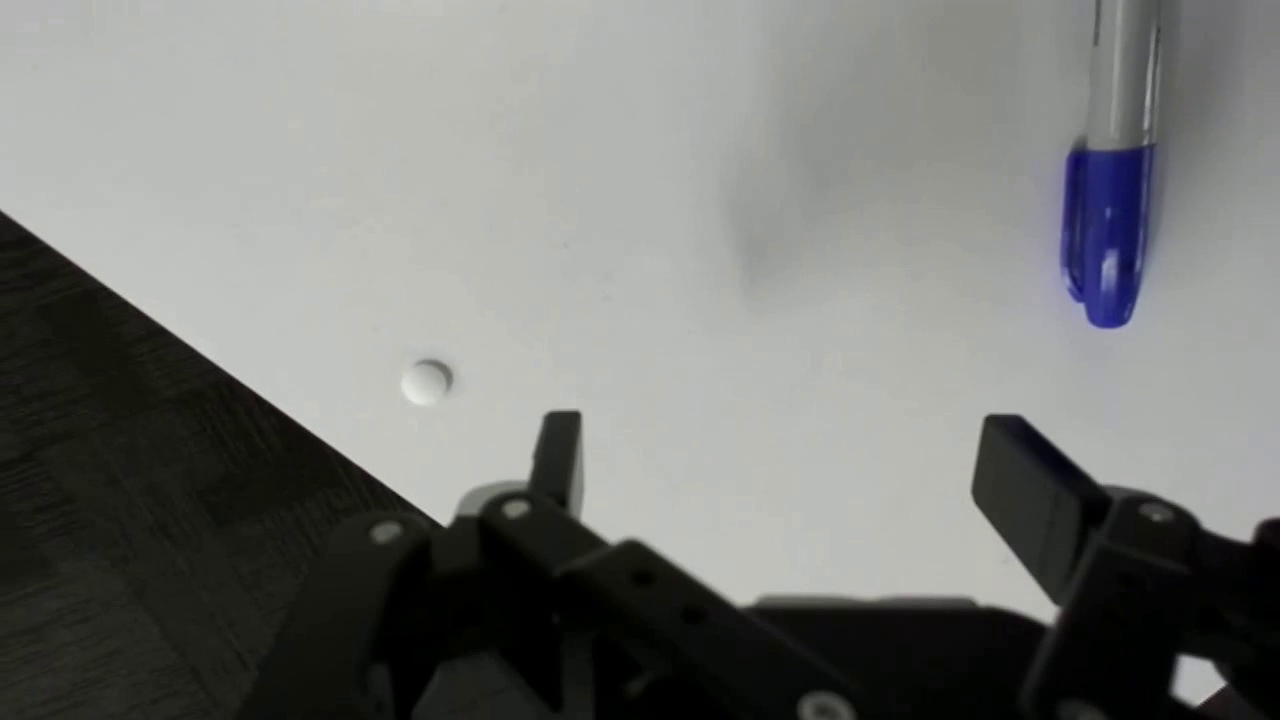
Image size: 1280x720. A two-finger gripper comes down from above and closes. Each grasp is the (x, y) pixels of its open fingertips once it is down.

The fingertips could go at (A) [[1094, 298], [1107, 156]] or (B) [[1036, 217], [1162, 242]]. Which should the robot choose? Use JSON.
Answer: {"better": "B", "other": "too_narrow"}

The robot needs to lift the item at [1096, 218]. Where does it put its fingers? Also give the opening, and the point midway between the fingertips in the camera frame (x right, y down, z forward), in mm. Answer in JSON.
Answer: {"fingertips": [[1030, 226], [1170, 225]], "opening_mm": 44, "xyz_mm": [133, -40, 214]}

